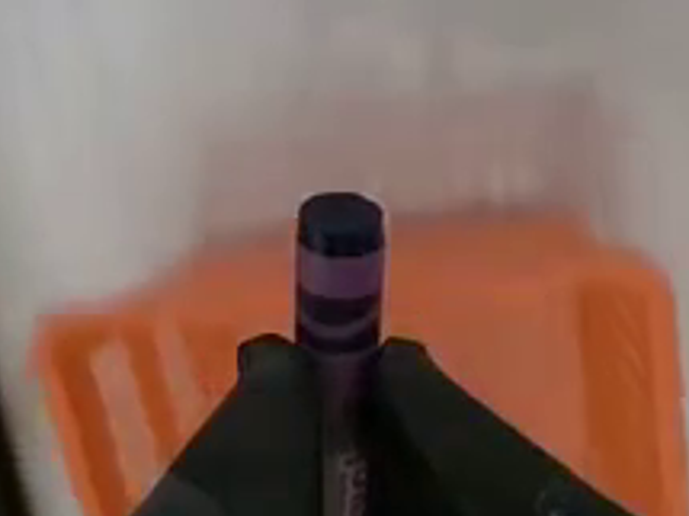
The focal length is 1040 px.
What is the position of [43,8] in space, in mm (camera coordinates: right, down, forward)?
(-68, -57, 227)

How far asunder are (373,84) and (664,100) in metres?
0.059

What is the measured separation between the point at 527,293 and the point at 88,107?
107 millimetres

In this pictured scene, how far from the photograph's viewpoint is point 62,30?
0.229 metres

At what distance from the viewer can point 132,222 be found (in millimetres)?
245

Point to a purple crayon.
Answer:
(338, 286)

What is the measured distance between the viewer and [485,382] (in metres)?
0.243

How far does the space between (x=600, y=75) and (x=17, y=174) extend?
5.33 inches

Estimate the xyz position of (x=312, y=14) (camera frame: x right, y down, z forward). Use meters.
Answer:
(-0.007, -0.052, 0.219)

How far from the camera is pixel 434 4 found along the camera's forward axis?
0.215 m

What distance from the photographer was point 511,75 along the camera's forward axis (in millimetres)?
219

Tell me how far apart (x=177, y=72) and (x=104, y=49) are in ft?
0.059

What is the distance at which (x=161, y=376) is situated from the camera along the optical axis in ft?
0.784

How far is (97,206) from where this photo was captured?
0.803 ft

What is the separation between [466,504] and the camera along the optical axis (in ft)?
0.238
